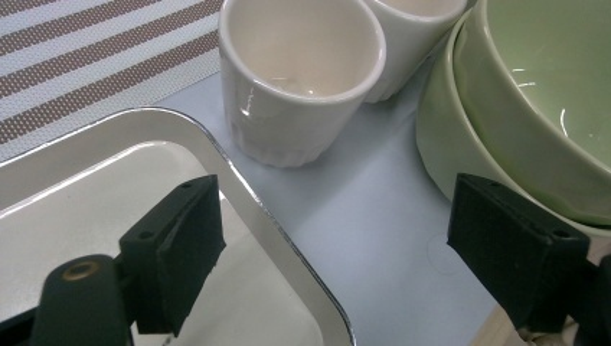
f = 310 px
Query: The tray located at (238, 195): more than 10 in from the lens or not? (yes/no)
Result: no
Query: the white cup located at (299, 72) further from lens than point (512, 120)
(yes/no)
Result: yes
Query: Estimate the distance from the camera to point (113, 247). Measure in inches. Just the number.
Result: 5.2
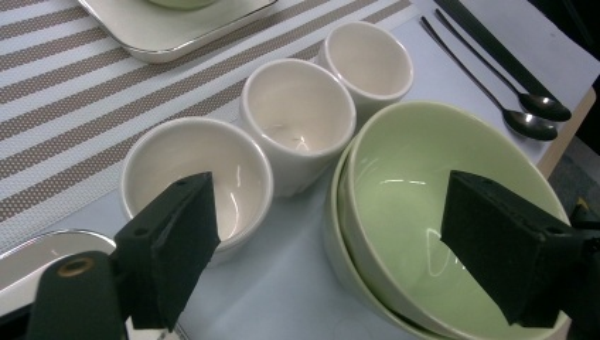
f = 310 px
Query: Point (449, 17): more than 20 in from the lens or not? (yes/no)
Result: no
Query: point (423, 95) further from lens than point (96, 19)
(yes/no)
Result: yes
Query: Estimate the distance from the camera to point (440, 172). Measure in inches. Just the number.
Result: 8.0
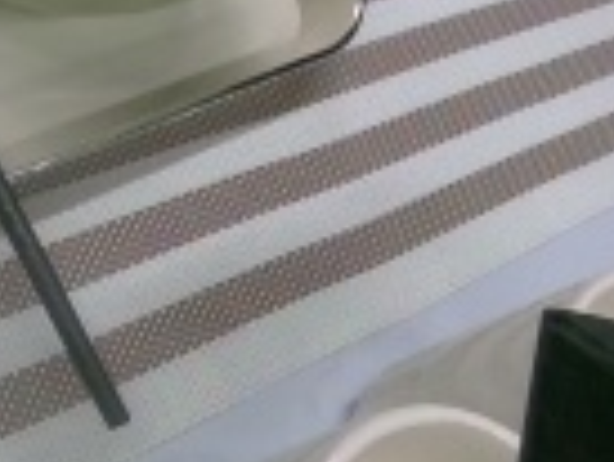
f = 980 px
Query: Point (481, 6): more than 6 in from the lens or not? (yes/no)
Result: yes
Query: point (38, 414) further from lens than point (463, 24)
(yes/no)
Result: no
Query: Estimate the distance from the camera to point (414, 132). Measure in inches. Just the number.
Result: 11.1
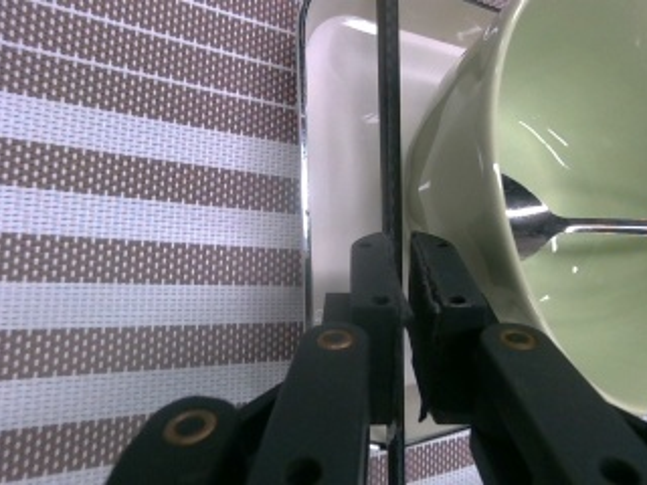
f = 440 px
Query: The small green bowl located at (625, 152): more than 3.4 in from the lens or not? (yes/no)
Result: yes
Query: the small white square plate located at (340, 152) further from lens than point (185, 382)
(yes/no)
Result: yes
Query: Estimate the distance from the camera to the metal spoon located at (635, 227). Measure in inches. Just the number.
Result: 5.6
